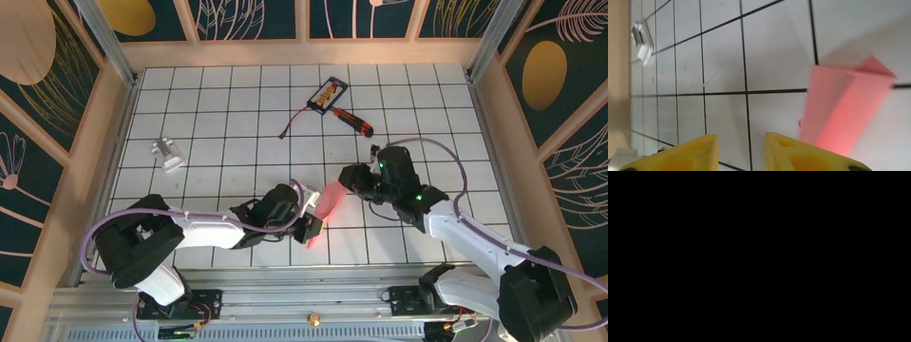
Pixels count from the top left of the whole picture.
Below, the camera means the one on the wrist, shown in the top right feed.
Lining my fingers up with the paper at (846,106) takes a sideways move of 9.3 cm right.
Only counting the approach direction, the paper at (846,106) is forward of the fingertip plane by 8.3 cm.
